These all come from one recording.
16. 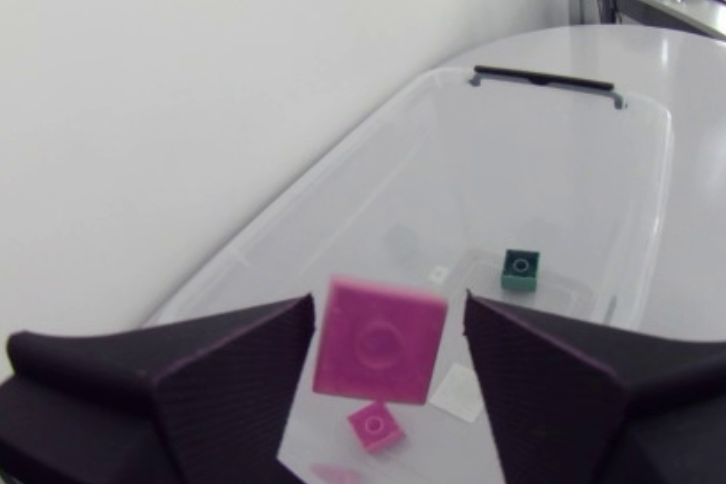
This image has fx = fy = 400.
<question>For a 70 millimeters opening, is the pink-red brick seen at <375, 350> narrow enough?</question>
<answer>yes</answer>
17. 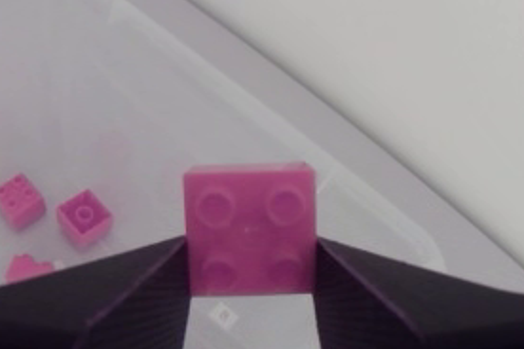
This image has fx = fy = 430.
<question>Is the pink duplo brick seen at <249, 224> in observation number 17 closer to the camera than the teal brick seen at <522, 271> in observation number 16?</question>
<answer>yes</answer>
